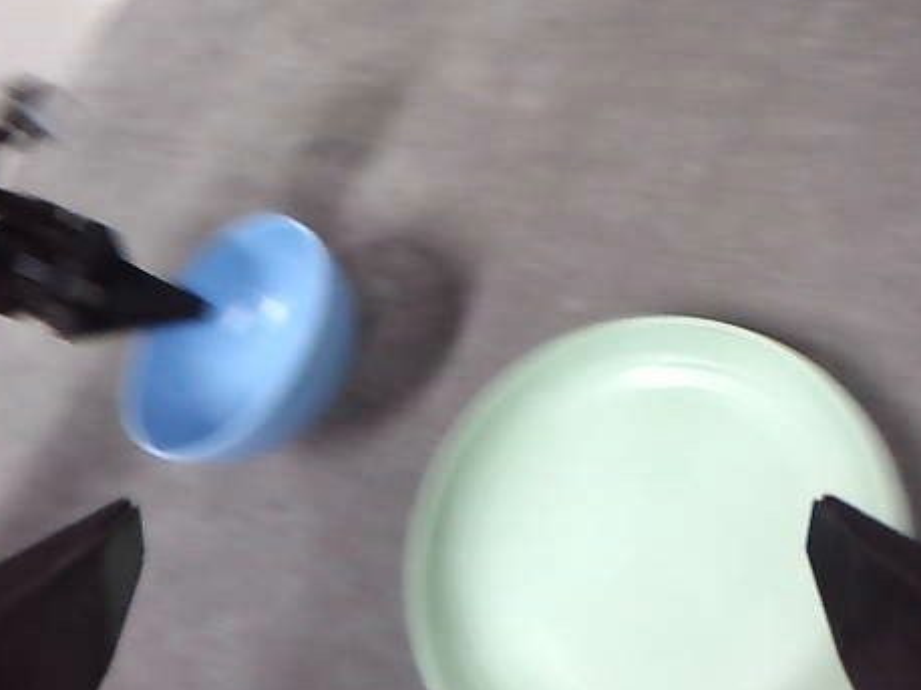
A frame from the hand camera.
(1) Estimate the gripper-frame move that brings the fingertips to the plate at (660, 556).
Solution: 7.6 centimeters to the right, then 15.6 centimeters down, then 20.5 centimeters forward
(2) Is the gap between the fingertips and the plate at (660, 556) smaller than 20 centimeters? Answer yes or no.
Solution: no
